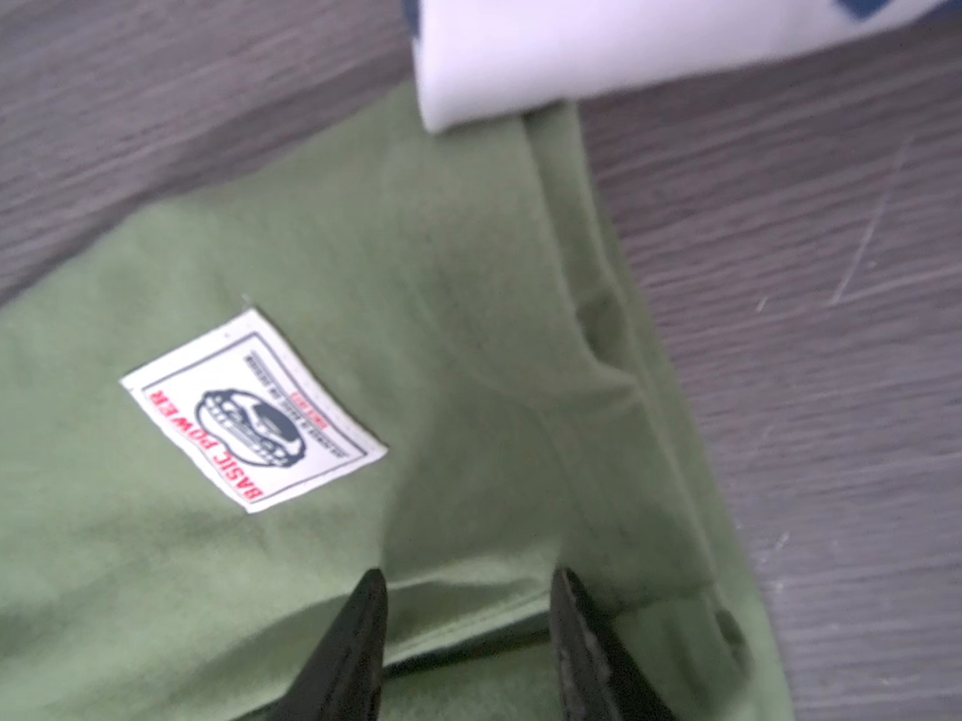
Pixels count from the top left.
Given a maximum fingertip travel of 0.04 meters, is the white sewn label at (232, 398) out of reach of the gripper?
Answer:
yep
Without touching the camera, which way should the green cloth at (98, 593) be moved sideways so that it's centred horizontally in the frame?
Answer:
right
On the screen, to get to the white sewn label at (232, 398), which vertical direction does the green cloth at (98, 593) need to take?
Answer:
up
